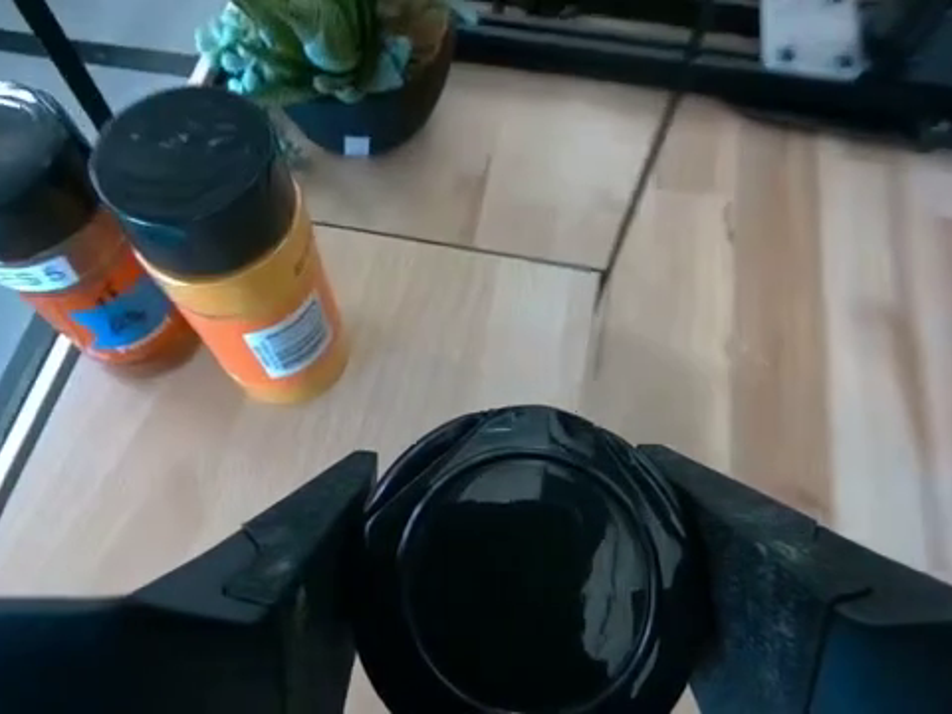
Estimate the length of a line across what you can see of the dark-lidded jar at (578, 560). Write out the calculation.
True size ≈ 4.3 cm
Edges: (361, 560), (703, 560)
Size in the image = 703 - 361 = 342 px
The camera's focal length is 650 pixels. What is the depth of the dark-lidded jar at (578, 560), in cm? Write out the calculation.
Depth = focal length × true size / size in the image = 650 × 4.3 / 342 = 8.2 cm
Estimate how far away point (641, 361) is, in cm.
30.2
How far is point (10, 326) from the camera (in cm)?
121.1
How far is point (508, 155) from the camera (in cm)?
35.4
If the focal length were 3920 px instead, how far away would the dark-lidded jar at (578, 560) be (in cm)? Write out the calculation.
Depth = focal length × true size / size in the image = 3920 × 4.3 / 342 = 49.3 cm
